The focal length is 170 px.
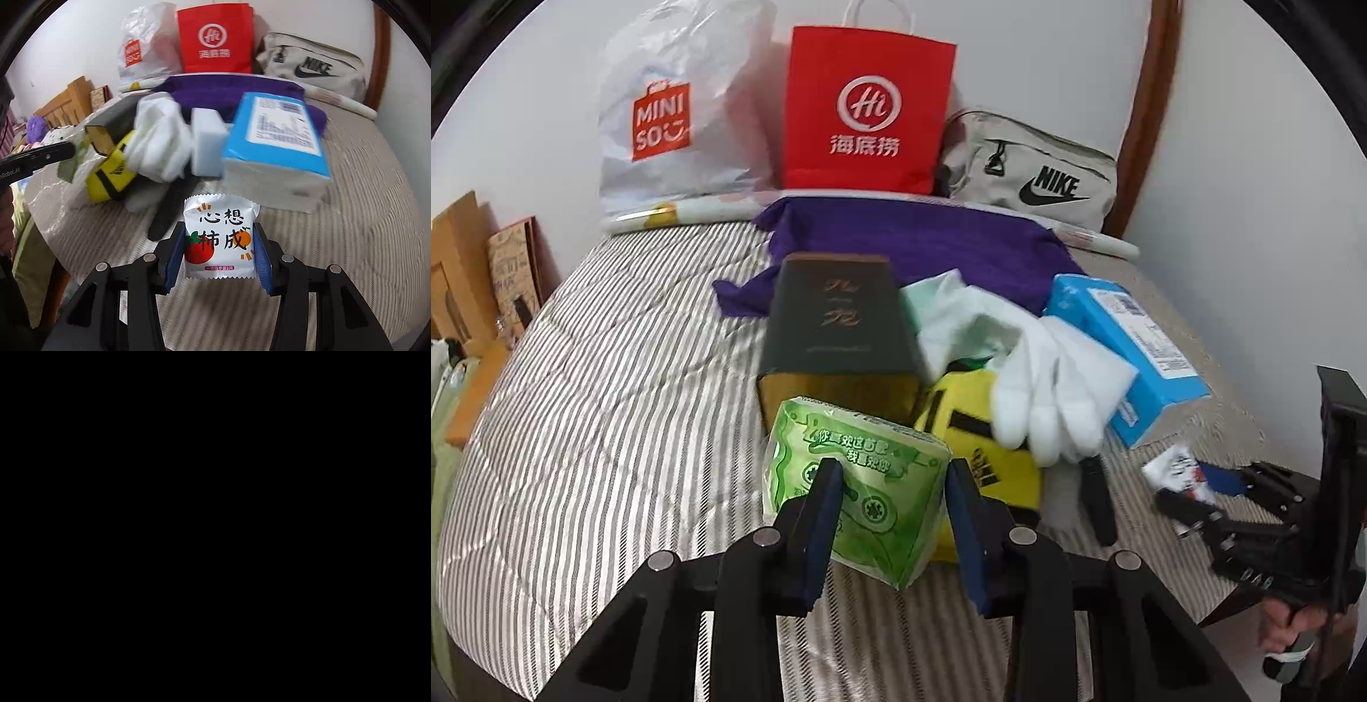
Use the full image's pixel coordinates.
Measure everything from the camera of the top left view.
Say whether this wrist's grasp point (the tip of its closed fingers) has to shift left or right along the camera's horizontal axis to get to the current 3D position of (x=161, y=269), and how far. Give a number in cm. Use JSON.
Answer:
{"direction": "left", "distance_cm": 2.9}

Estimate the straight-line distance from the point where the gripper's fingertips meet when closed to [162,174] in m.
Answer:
0.08

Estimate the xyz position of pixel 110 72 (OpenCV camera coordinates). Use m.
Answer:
(-0.579, -0.591, 0.588)

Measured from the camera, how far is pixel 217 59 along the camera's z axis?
1.360 feet

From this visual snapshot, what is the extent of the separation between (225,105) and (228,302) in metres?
0.26

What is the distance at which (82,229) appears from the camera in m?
0.14

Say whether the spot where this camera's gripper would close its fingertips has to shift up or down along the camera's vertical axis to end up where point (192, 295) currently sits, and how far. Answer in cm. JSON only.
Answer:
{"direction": "down", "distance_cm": 5.2}

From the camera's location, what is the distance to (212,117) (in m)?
0.17

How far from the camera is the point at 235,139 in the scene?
135mm

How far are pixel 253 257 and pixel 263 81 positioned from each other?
0.41 metres

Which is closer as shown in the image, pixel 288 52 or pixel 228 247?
pixel 228 247

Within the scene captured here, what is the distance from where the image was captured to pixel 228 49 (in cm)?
38.0

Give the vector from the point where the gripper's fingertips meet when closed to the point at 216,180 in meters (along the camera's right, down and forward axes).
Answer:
(-0.004, -0.040, 0.054)

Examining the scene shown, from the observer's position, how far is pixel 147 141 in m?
0.16

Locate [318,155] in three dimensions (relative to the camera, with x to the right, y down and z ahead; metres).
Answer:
(0.082, -0.023, 0.119)

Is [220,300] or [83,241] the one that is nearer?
[220,300]

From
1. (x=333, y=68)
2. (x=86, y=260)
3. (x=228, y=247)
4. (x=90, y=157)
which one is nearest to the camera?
(x=228, y=247)

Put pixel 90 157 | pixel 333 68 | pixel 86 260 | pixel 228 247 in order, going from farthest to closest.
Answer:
pixel 333 68
pixel 90 157
pixel 86 260
pixel 228 247

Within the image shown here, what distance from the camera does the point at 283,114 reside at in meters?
0.16

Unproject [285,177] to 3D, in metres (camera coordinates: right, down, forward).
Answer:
(0.051, -0.005, 0.120)

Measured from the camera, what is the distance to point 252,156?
0.12m

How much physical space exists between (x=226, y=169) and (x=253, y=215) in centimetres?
4.2

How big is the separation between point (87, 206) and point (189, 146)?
15.9cm

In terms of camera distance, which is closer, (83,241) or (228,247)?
(228,247)

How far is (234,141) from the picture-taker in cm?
13.2

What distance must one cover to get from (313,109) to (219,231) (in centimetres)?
23.3

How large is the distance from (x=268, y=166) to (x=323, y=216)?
0.09 m
